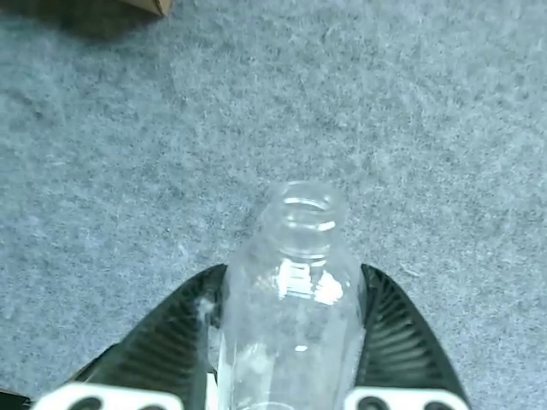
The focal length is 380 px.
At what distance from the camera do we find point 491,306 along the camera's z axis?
10.53 inches

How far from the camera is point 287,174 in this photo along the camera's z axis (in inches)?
9.24

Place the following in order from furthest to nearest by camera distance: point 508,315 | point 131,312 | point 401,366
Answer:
1. point 508,315
2. point 131,312
3. point 401,366

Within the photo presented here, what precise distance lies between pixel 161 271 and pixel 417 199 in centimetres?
16.7

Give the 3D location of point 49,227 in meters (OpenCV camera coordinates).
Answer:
(-0.135, 0.013, 0.224)

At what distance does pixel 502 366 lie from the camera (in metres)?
0.278

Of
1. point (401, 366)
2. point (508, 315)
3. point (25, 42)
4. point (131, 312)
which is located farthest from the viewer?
point (508, 315)

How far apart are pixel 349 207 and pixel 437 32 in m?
0.116

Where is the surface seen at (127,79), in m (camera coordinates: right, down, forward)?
(-0.087, -0.070, 0.215)

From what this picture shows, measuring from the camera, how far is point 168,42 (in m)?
0.214

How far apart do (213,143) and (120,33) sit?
0.076 m

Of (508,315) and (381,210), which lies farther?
(508,315)

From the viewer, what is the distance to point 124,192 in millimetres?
226

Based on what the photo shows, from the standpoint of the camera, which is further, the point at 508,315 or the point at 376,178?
the point at 508,315

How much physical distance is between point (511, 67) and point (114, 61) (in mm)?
235

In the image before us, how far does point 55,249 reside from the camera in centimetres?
22.7

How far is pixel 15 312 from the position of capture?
0.230 m

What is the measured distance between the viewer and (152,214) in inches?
9.05

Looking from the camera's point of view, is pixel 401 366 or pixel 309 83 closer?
pixel 401 366

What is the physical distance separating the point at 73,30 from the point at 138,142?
0.219 feet

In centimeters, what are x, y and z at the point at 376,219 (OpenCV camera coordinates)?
(5.9, 0.9, 24.6)

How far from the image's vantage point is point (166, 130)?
0.728 feet

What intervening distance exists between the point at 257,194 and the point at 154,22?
111 mm
